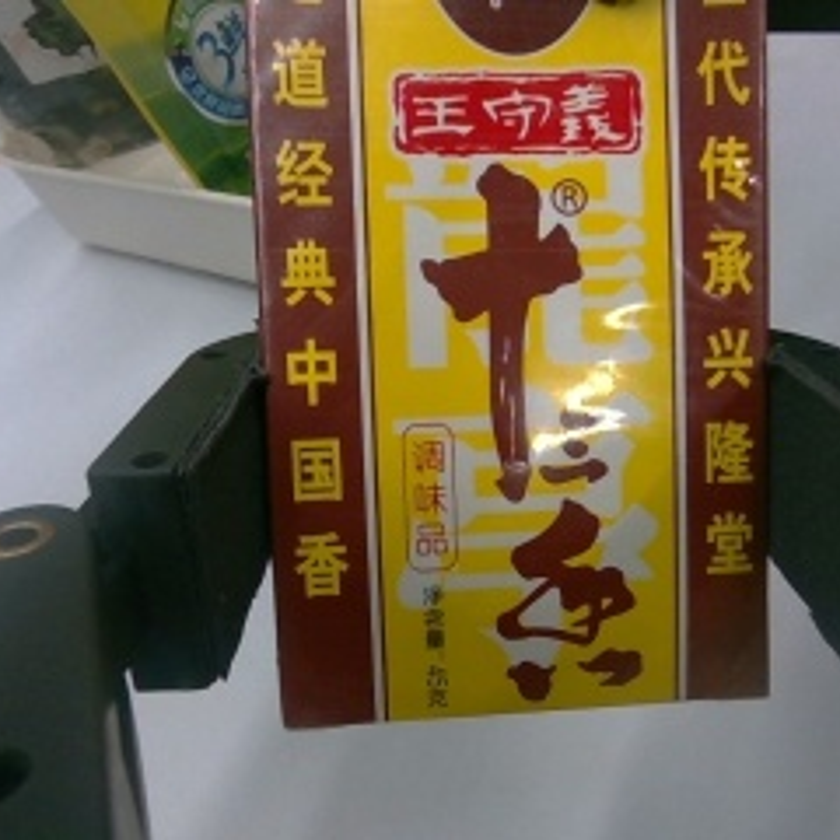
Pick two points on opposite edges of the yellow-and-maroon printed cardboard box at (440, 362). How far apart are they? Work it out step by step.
Real size: about 6.2 cm
Edges: (269, 364), (759, 360)
Apparent size = sqrt((759 - 269)^2 + (364 - 360)^2) = 490 px
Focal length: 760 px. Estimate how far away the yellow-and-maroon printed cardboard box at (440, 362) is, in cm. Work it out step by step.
Depth = focal length * real size / apparent size = 760 * 6.2 / 490 = 9.6 cm
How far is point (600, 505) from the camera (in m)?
0.096
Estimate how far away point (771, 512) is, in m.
0.097
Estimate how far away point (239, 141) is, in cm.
24.6
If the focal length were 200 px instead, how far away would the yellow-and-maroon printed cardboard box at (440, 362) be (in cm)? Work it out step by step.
Depth = focal length * real size / apparent size = 200 * 6.2 / 490 = 2.5 cm
